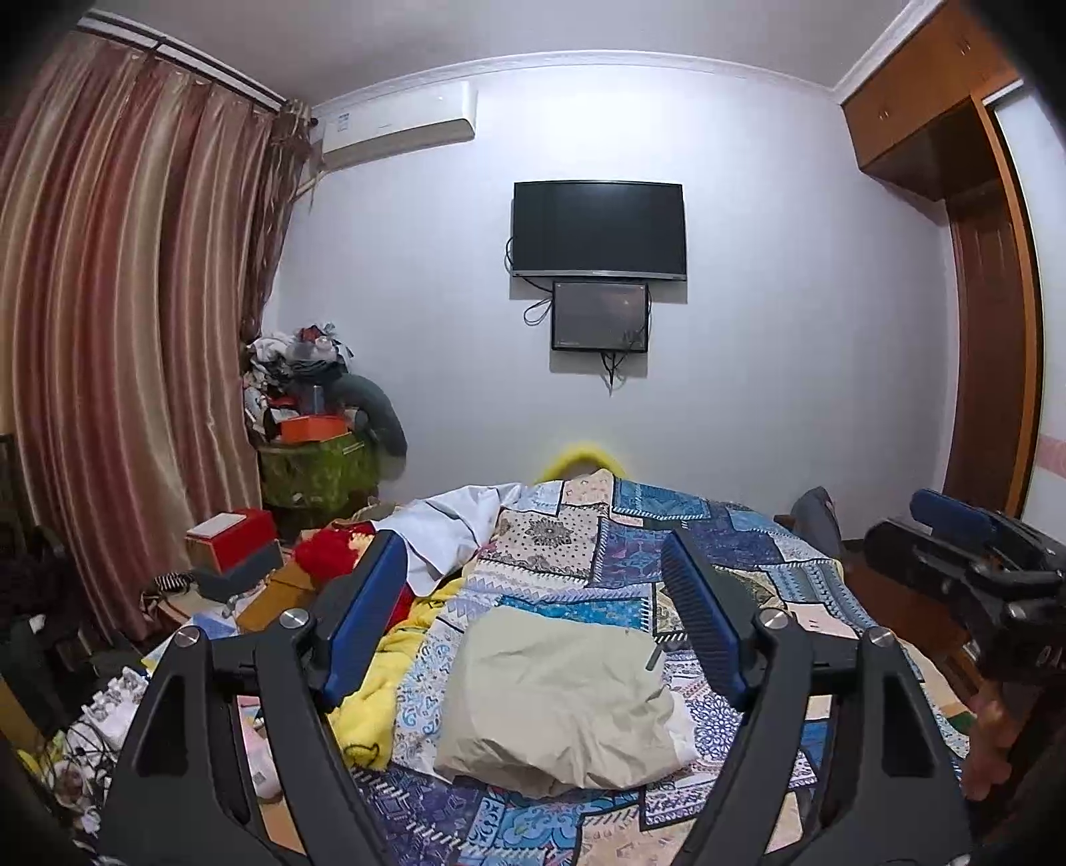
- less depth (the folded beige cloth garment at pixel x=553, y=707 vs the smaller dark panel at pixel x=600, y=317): folded beige cloth garment
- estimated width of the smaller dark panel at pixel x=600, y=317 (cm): 40
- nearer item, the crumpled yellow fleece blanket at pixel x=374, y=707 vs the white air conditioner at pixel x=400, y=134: crumpled yellow fleece blanket
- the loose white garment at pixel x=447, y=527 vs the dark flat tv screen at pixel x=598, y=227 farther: dark flat tv screen
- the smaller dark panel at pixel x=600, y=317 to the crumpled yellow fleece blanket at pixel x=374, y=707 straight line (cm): 156
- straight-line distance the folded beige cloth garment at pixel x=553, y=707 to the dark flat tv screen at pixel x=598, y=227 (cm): 168
